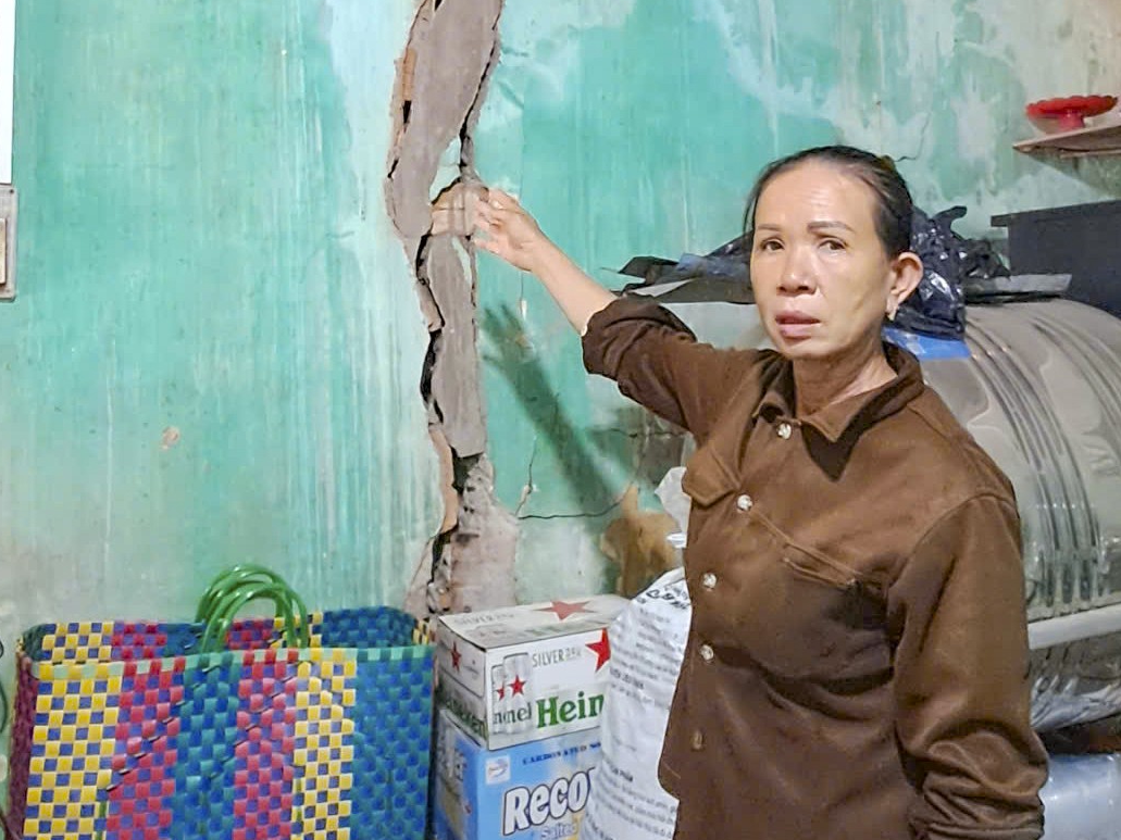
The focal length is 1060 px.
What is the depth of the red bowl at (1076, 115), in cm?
289.6
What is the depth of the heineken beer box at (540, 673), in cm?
183.4
